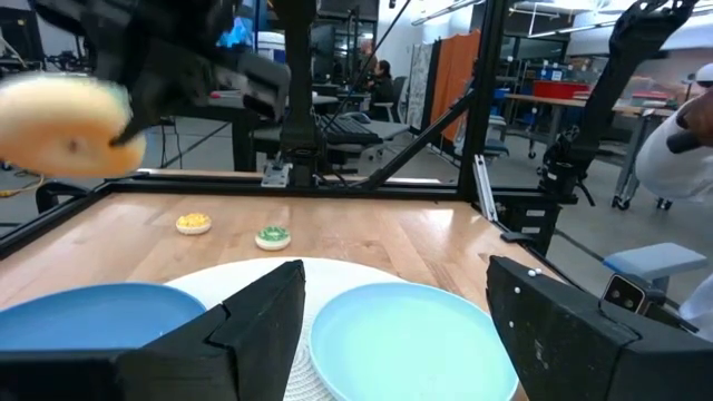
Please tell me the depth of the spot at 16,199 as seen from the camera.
116.1 in
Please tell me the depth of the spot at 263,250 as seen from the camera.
20.8 in
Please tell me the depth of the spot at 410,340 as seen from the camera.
14.0 in
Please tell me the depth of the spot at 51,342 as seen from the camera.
12.1 in
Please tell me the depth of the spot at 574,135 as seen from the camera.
32.1 in
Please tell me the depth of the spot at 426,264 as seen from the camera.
20.6 in
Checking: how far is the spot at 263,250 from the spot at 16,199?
142.6 in
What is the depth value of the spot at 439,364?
12.8 in
